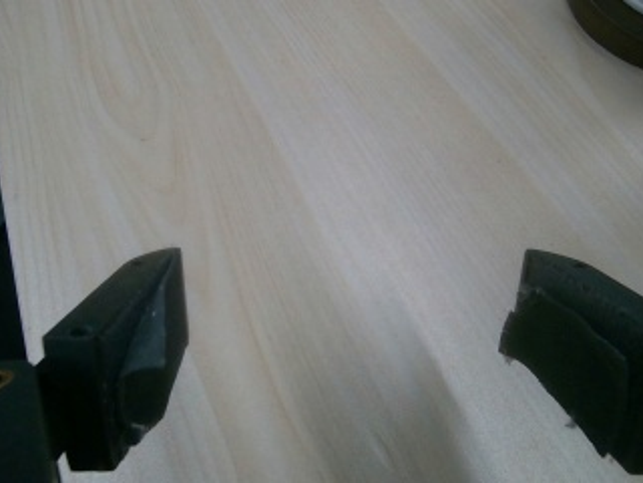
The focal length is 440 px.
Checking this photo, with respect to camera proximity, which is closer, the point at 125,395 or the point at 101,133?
the point at 125,395

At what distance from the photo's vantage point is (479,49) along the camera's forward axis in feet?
0.661

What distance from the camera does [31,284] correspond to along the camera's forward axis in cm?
15.5

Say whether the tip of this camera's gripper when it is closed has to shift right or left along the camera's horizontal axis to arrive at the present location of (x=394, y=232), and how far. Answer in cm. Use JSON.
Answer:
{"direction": "right", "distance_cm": 2.1}

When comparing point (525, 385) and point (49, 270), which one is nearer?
point (525, 385)

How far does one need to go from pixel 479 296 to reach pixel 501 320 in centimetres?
1.0

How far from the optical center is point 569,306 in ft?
0.263

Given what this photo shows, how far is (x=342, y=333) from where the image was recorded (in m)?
0.144

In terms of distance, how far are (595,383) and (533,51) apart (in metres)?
0.174

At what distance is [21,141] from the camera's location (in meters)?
0.185

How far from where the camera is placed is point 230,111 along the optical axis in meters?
0.189

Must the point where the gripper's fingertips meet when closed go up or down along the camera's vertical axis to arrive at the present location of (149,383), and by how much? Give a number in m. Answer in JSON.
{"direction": "down", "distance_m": 0.017}

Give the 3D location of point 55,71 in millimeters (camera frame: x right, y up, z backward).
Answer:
(-127, 81, -204)

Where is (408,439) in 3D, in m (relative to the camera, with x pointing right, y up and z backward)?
(0.026, -0.058, -0.129)

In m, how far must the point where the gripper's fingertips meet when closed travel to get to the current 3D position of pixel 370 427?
0.053

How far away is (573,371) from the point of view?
0.259 feet

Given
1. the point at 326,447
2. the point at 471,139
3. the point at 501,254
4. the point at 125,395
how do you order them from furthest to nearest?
the point at 471,139, the point at 501,254, the point at 326,447, the point at 125,395

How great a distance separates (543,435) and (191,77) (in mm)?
195

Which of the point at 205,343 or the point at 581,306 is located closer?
the point at 581,306

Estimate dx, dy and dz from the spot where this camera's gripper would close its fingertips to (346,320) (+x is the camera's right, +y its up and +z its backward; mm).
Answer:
(3, -20, -34)

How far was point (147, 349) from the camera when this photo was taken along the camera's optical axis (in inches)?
2.90

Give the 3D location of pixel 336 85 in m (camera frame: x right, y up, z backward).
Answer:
(0.007, 0.069, -0.194)

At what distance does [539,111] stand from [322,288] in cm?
11.9

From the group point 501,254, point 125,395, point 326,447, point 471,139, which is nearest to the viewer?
point 125,395

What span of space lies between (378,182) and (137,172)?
9.8 cm

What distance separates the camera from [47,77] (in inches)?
7.96
